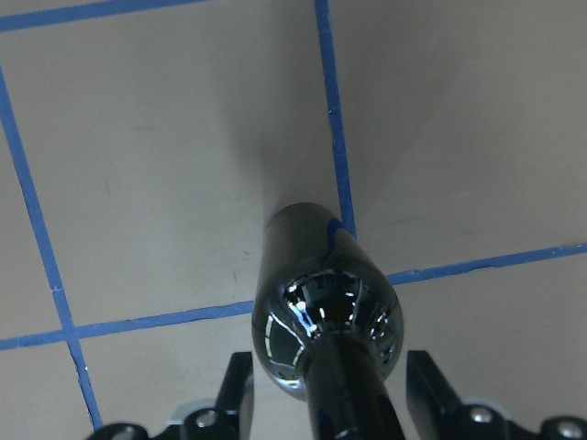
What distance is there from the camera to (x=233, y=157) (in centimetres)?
32.8

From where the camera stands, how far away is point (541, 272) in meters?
0.368

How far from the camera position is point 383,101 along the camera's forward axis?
32.7cm

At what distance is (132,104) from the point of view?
1.033 ft

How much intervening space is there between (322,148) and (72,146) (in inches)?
7.43

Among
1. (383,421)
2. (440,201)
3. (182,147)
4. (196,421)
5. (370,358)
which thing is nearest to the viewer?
(196,421)

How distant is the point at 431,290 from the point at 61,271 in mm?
305

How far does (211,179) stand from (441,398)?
0.250 meters

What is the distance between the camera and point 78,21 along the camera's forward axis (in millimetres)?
300

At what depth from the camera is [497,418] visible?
0.360ft

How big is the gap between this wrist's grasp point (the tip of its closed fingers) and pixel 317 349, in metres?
0.014

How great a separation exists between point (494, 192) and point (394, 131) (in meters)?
0.099

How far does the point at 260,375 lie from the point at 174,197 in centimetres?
17.1

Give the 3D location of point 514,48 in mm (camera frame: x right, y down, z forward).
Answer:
(166, -131, 325)

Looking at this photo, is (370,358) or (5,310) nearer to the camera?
(370,358)

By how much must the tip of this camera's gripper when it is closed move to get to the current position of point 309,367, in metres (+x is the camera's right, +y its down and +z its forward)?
(-0.007, 0.001, 0.010)

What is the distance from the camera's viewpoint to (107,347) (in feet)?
1.166

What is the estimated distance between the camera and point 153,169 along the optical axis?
32.6 cm

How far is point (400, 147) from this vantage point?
1.101ft

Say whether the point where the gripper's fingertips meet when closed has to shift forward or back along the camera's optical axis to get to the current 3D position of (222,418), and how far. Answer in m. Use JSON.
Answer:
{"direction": "back", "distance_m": 0.050}

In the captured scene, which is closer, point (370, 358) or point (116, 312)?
point (370, 358)

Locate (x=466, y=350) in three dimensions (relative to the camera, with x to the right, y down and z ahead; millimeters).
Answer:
(151, 118, 379)

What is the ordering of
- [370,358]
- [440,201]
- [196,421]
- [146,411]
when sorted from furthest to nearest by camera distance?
[146,411]
[440,201]
[370,358]
[196,421]

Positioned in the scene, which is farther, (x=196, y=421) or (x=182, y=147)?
(x=182, y=147)

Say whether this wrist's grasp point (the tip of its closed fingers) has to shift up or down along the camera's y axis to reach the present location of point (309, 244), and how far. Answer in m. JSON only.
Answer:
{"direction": "up", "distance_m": 0.045}

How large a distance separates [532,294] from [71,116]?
40.4 cm

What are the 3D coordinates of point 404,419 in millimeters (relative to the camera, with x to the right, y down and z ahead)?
(98, 185, 391)
